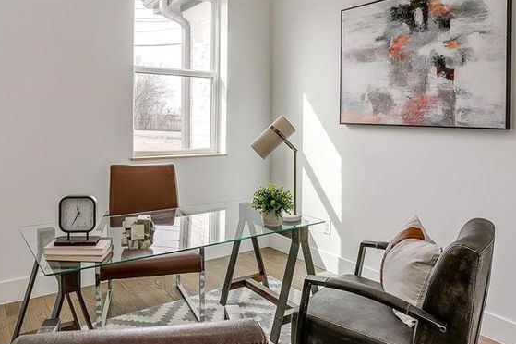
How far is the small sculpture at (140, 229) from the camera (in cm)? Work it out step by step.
Opposite edges: (139, 214), (139, 249)
True size ≈ 16.7 cm
Size in the image = 249 - 214 = 35 px
Focal length ≈ 440 px
Distance = focal length × true size / size in the image = 440 × 16.7 / 35 = 209.9 cm
